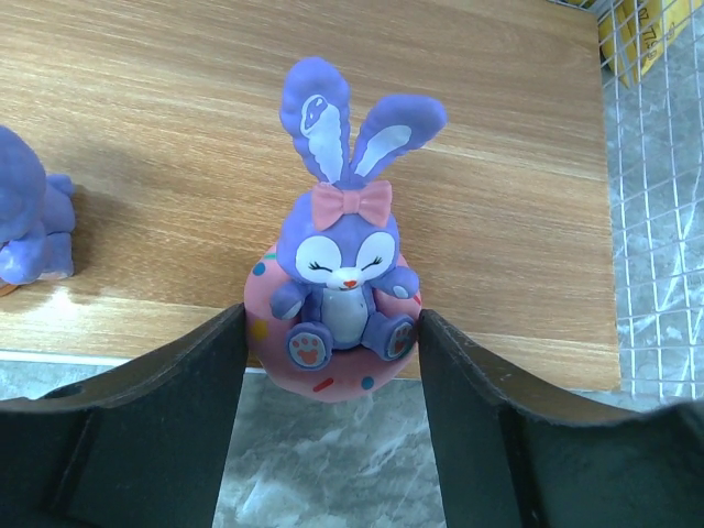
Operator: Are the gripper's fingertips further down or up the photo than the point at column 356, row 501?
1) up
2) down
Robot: 1) up
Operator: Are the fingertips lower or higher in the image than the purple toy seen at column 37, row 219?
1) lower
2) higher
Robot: 1) lower
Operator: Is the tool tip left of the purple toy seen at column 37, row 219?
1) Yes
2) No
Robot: 2) No
